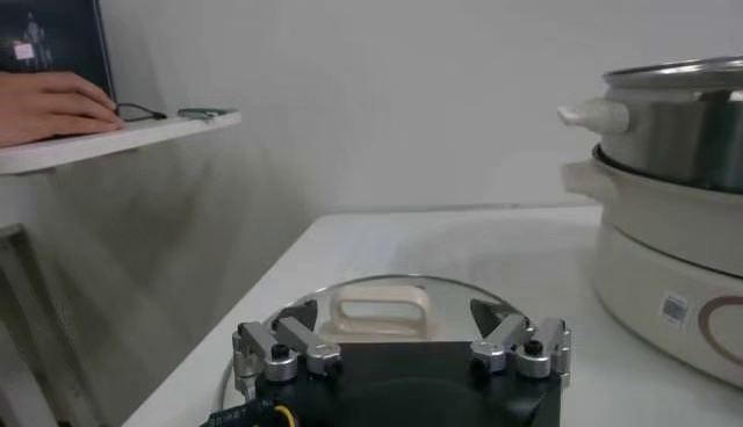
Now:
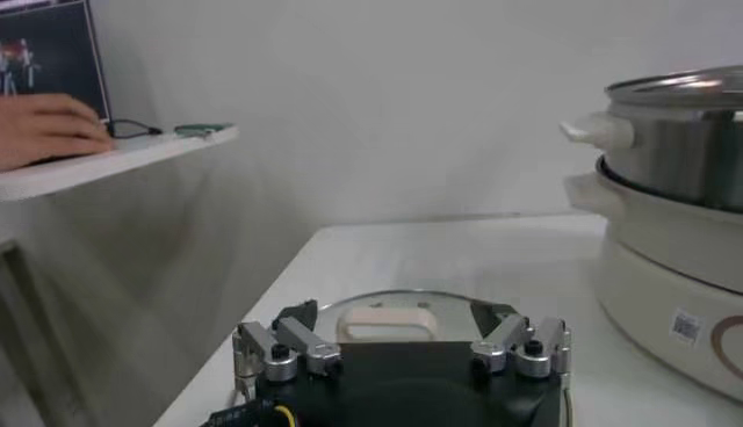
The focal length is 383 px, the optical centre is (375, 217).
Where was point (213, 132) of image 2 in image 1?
[215, 116]
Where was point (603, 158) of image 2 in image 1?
[599, 145]
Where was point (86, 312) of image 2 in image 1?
[88, 295]
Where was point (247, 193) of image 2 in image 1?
[249, 179]
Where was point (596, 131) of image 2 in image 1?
[591, 114]
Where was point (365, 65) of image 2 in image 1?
[368, 53]
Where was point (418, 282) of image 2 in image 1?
[415, 267]
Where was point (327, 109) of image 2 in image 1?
[330, 96]
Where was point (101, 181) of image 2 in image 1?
[105, 165]
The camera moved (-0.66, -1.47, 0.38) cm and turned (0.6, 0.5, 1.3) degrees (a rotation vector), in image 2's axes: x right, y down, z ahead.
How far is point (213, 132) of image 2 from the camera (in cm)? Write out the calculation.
Same point in image 1: (215, 116)
Lens distortion: small
With the camera's turn undone = (215, 116) rotated by (-0.6, -0.5, -1.3) degrees = (209, 124)
Disparity in y = 124 - 132 = -8 px, too small to triangulate
Depth: about 51.6 cm
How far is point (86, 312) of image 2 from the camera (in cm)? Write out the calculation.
Same point in image 1: (88, 295)
Lens distortion: small
With the camera's turn undone = (88, 295) rotated by (-0.6, -0.5, -1.3) degrees = (84, 306)
Disparity in y = 306 - 312 = -6 px, too small to triangulate
Depth: about 92.3 cm
